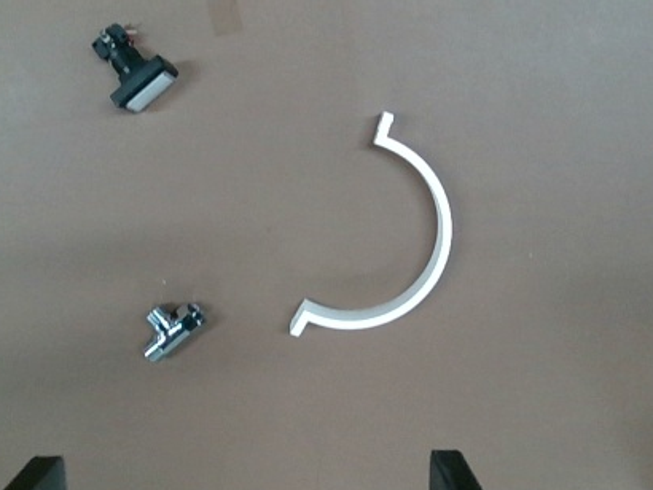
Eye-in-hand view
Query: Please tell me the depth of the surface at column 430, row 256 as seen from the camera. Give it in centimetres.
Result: 51.9 cm
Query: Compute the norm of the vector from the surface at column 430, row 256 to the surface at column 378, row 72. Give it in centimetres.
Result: 15.6 cm
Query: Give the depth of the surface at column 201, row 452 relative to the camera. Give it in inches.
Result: 21.7 in
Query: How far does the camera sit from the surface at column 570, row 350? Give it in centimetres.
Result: 53.8 cm
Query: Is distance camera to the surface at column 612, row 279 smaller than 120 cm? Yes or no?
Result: Yes
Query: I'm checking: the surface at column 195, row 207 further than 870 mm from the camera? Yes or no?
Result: No
